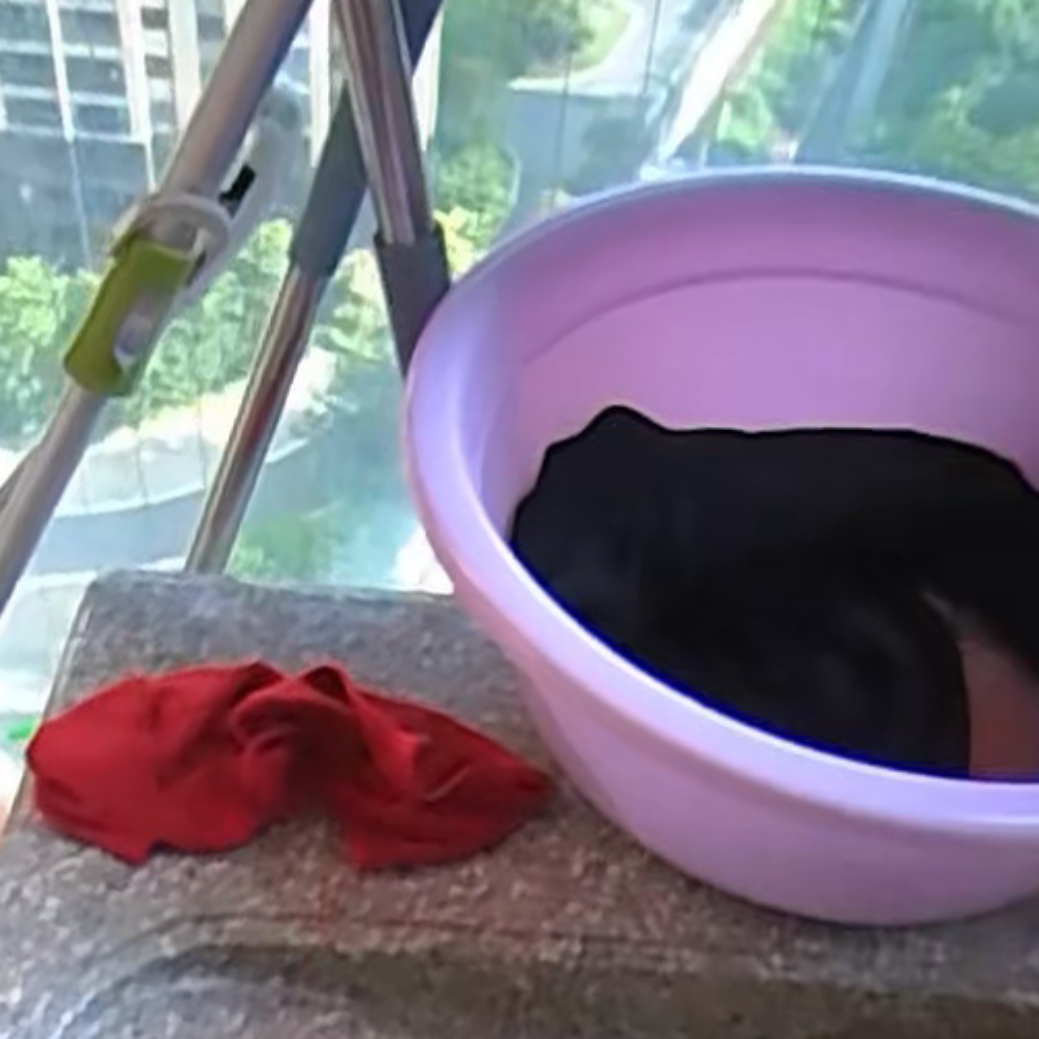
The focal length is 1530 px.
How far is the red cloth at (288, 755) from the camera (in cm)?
65.8
